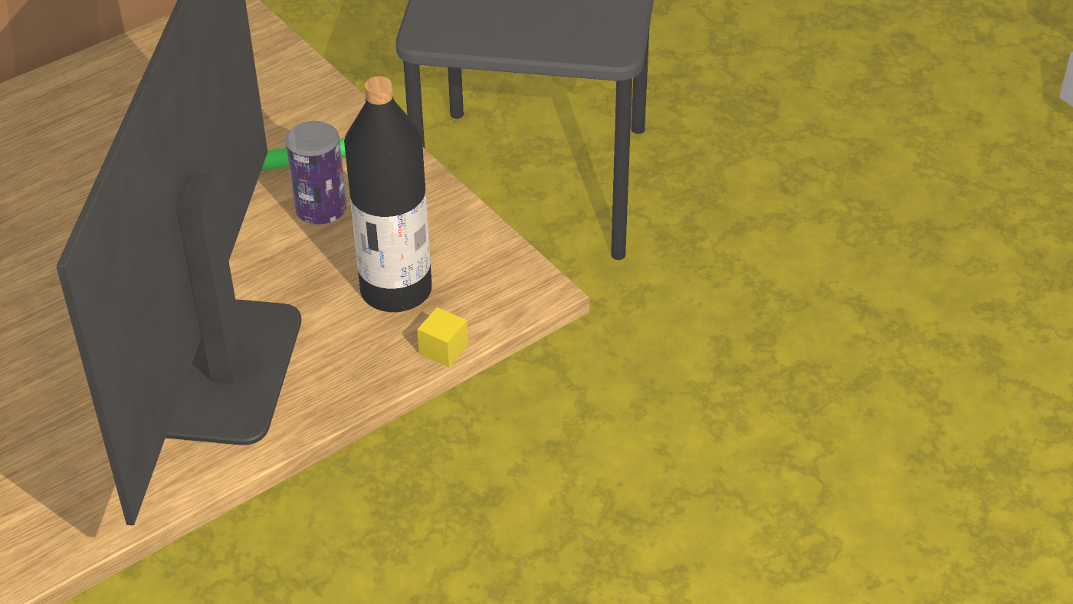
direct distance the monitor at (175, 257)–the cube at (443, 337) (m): 0.34
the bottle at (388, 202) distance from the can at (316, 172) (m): 0.20
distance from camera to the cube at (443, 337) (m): 2.07
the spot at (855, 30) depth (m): 3.94
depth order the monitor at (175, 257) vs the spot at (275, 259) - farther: spot at (275, 259)
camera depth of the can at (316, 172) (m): 2.20
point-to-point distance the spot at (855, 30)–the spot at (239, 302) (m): 2.16
